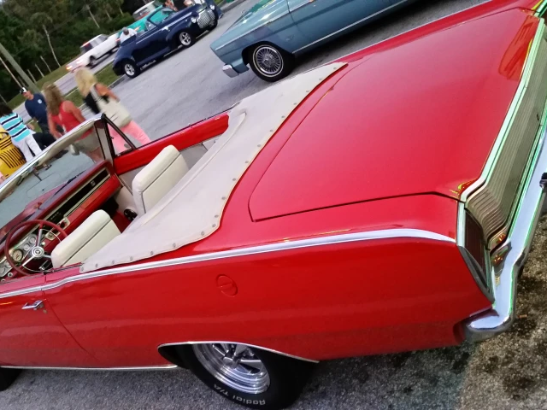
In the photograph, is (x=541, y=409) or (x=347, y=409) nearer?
(x=541, y=409)

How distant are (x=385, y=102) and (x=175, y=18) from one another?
14461mm

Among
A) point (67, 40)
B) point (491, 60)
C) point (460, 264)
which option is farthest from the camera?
point (67, 40)

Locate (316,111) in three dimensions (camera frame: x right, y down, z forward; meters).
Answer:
(0.22, -0.47, 2.56)

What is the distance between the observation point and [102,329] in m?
2.51

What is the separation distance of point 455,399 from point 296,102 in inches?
64.5

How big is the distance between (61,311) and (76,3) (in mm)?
56313

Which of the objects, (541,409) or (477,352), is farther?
(477,352)

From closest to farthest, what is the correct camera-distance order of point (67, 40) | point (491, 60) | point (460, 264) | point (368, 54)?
point (460, 264), point (491, 60), point (368, 54), point (67, 40)

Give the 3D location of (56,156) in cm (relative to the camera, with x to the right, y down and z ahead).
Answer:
(-149, -33, 340)

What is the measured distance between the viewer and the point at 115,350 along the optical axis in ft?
8.58

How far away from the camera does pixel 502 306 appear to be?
1712 mm

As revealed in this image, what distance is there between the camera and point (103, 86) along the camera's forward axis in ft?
18.6

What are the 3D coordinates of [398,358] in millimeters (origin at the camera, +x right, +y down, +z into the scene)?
(609, 749, 2499)

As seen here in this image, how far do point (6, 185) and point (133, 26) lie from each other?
23.9 m

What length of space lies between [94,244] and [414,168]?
1.82 meters

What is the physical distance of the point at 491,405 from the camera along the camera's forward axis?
2053 mm

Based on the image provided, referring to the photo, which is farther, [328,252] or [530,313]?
[530,313]

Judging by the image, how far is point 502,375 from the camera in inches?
85.2

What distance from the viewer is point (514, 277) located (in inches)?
70.9

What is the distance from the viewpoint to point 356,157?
78.4 inches

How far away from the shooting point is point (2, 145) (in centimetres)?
932

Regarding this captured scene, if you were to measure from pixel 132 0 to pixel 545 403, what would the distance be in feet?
185
